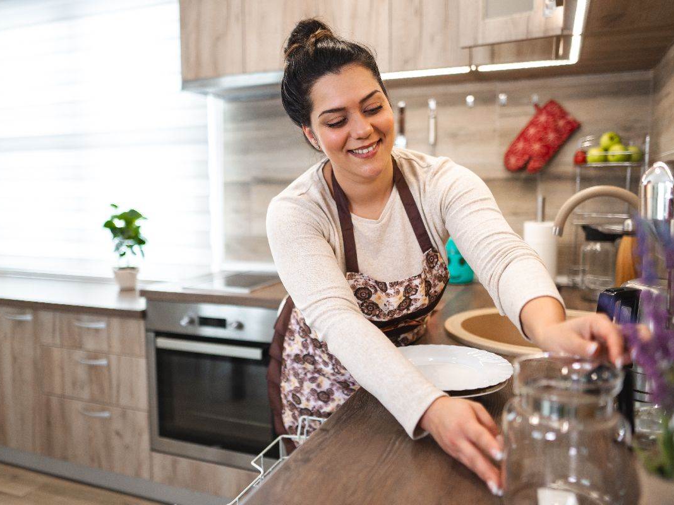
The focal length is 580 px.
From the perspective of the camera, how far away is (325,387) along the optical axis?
1381mm

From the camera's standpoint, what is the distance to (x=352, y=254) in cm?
126

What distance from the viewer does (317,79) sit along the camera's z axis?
1.22 m

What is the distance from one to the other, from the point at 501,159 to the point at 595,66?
0.48 metres

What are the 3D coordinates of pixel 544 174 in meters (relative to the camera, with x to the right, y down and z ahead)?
(0.84, -0.32, 2.37)

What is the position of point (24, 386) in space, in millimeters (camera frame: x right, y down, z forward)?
(-1407, 602, 2570)

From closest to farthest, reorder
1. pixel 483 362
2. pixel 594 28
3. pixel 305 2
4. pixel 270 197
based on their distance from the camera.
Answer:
pixel 483 362
pixel 594 28
pixel 305 2
pixel 270 197

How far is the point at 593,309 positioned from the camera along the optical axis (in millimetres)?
1781

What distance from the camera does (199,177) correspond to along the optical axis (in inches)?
116

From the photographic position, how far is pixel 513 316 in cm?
96

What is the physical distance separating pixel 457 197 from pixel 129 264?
2.21 metres

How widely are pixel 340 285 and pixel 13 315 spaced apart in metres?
2.12

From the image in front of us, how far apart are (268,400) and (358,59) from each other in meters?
1.37

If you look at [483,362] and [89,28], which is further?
[89,28]

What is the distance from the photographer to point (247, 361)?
2.17 meters

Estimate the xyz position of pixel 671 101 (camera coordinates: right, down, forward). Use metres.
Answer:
(0.98, -0.44, 1.71)

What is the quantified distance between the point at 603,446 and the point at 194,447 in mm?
2010

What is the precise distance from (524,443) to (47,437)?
8.38 ft

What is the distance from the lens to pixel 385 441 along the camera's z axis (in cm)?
80

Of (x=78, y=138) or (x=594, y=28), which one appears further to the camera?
(x=78, y=138)

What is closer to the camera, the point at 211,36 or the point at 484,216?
the point at 484,216

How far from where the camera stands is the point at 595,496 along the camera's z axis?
0.56 metres

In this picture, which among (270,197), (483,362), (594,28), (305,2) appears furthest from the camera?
(270,197)
